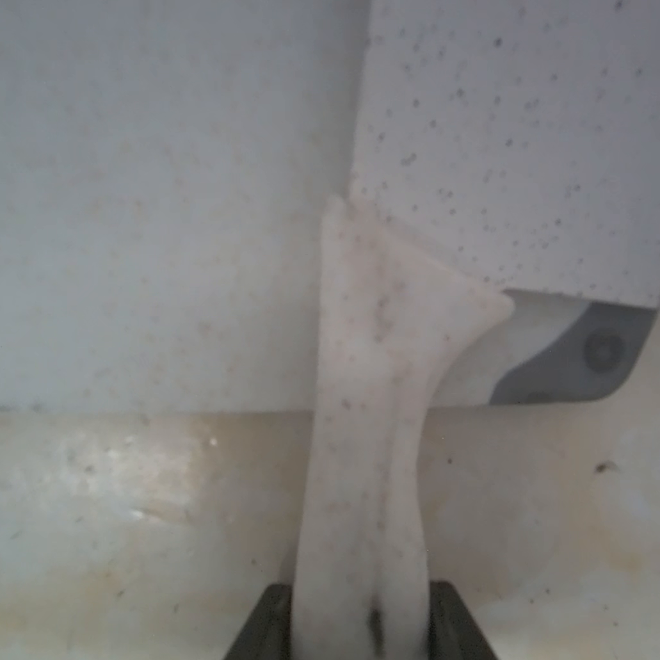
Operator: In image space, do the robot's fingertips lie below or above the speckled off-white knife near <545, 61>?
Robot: below
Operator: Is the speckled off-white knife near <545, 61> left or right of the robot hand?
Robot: right
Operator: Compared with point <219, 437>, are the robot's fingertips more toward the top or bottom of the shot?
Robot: bottom
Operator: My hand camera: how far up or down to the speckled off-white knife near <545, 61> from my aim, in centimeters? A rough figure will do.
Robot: up: 9
